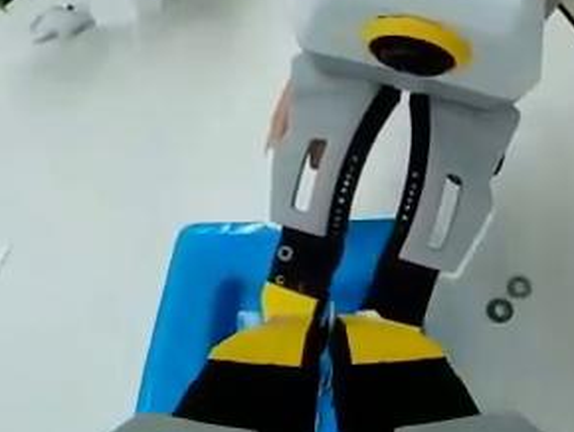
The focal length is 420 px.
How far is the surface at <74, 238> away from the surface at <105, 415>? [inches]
Somewhere around 5.7 inches.
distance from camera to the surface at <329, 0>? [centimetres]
It's about 8.7 centimetres away.
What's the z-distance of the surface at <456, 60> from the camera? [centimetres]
That's 9.0 centimetres.
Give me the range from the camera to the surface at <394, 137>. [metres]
Estimated at 0.314 metres.
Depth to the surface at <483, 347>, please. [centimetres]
Estimated at 20.3 centimetres.
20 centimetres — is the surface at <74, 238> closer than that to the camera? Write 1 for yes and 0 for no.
0
